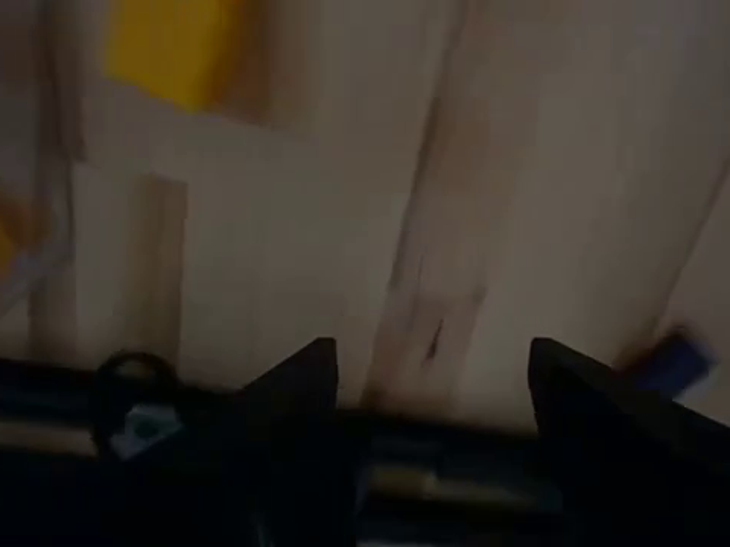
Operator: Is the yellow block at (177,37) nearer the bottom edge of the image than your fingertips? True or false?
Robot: False
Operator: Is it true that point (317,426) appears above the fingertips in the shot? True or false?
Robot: False
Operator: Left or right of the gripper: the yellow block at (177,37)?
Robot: Left
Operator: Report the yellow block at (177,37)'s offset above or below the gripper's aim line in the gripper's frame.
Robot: Up by 0.075 m
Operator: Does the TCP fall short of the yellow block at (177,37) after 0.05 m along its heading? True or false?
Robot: True
